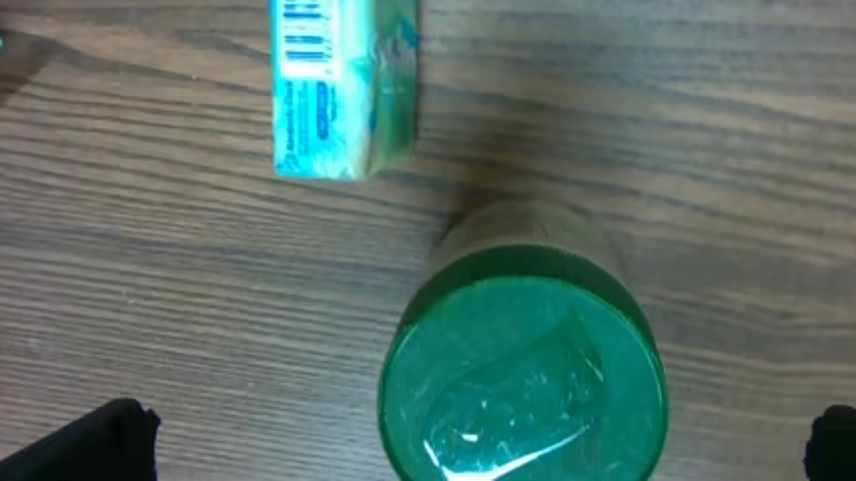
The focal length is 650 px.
Can you tell me the distance from the gripper's fingers to the small teal box located at (x=341, y=25) (inches)? Leave out the unit.
4.3

The green-capped jar located at (x=522, y=391) closer than 4.4 in to the fingertips?
yes

